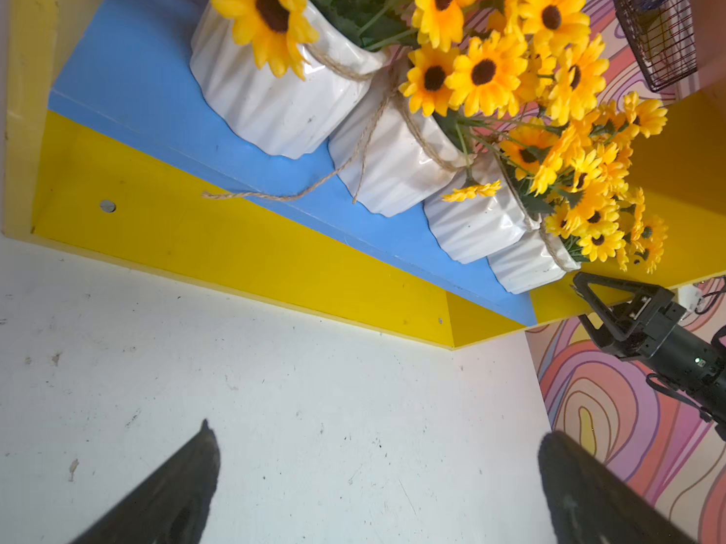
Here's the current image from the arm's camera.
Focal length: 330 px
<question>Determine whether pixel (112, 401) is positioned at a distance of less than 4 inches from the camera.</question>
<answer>no</answer>
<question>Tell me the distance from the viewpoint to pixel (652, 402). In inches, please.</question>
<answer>about 24.9 inches</answer>
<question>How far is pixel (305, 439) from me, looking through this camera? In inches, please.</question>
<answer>about 12.2 inches</answer>
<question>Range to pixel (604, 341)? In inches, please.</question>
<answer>about 16.6 inches</answer>
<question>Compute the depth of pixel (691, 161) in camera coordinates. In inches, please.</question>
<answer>about 13.8 inches</answer>
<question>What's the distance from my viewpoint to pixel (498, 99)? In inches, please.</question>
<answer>about 6.4 inches</answer>
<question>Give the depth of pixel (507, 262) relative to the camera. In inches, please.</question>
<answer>about 15.1 inches</answer>
